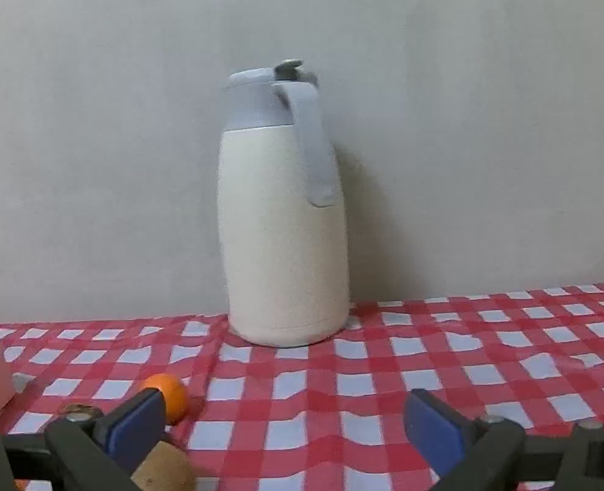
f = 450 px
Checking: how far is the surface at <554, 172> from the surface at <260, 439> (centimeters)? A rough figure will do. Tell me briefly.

The straight-line distance between the surface at <554, 172> and the surface at <260, 439> is 49 centimeters.

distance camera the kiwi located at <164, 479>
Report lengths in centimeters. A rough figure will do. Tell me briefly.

Relative to the camera, the kiwi located at <164, 479> sits at a depth of 21 centimeters.

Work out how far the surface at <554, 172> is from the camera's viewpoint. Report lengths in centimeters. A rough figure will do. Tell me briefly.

From the viewpoint of this photo, the surface at <554, 172> is 53 centimeters away.

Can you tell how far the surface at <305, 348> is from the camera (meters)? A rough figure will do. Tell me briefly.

Along the camera's viewing axis, the surface at <305, 348> is 0.43 meters out.

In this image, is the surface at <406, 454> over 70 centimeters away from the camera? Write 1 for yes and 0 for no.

0

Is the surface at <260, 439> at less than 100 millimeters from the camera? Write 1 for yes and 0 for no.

0

